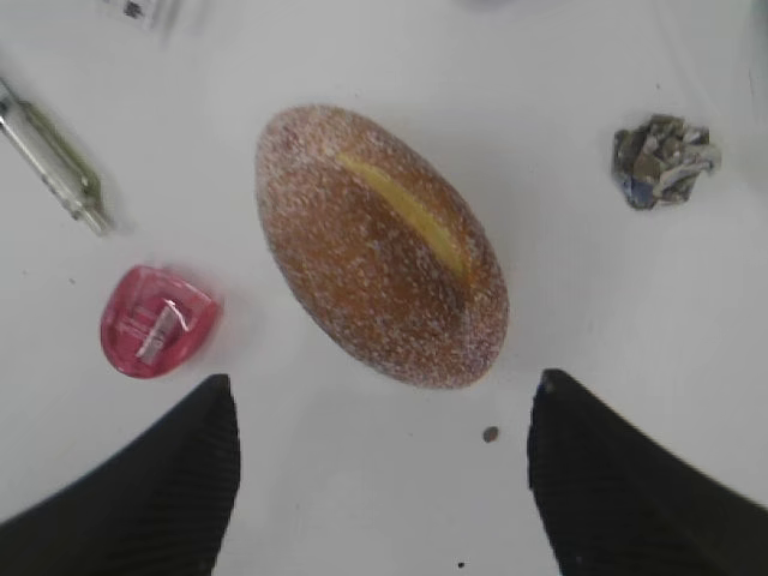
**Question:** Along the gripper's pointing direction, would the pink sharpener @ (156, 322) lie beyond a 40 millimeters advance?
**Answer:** Yes

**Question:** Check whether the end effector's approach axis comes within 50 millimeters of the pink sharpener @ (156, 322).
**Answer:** No

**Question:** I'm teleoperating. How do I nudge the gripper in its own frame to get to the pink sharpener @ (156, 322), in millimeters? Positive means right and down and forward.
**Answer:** -83, 39, 97

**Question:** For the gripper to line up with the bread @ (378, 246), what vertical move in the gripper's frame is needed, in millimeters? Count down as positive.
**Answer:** -7

